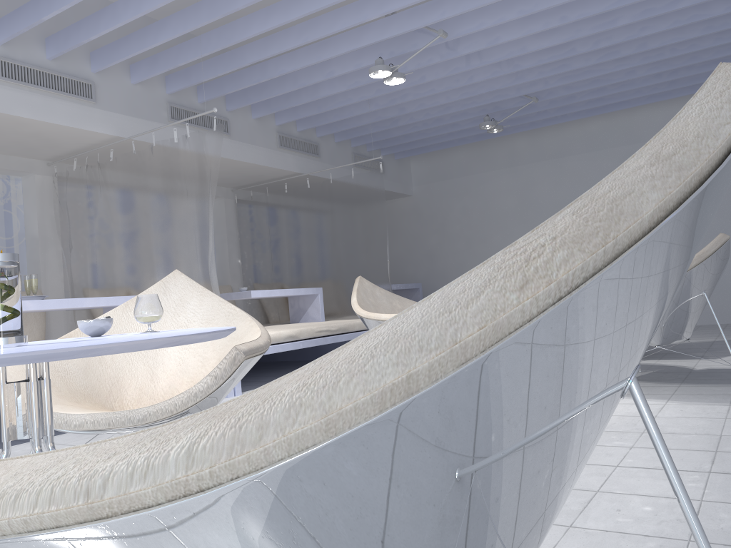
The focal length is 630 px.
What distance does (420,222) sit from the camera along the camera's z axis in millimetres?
8882

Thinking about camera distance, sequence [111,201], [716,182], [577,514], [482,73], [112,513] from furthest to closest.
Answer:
[482,73] → [111,201] → [577,514] → [716,182] → [112,513]

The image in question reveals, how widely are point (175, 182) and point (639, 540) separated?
4.02 m

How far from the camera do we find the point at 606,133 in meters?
7.54

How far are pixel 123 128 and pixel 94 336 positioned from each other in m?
3.83

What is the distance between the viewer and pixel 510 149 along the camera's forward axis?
8.18 meters

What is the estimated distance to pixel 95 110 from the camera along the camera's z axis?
15.6 feet

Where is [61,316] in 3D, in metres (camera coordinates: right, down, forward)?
(-2.61, 0.36, 5.43)

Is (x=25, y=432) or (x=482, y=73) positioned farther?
(x=482, y=73)

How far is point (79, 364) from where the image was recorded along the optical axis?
2287 mm

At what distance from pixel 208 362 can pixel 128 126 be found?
333 centimetres

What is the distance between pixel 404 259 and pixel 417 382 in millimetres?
8688

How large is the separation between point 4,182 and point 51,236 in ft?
1.90

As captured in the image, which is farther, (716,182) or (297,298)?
(297,298)

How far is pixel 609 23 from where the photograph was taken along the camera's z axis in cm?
475

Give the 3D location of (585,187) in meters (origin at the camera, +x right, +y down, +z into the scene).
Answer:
(2.67, -1.05, 7.67)

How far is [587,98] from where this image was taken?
6534 millimetres

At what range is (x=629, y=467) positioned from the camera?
6.28 ft

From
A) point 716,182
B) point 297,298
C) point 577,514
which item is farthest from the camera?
point 297,298

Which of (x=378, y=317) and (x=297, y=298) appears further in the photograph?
(x=297, y=298)

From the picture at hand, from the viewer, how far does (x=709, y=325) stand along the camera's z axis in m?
6.90

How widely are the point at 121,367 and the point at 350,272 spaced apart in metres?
4.21

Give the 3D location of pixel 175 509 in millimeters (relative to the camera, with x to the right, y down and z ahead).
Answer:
(-106, 131, 354)
